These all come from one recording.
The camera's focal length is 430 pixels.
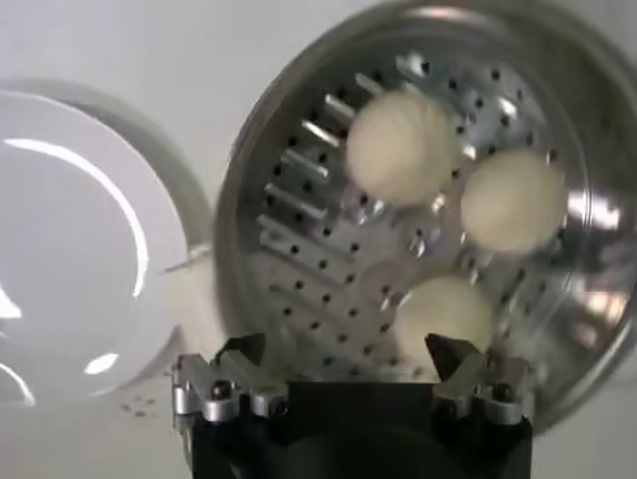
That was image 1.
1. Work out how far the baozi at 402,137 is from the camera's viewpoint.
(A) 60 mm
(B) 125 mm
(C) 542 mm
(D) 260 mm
D
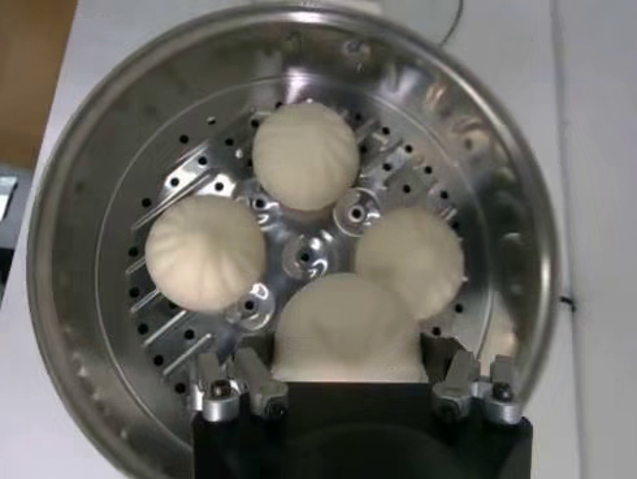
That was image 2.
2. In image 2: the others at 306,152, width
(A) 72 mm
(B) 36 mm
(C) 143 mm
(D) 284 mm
A
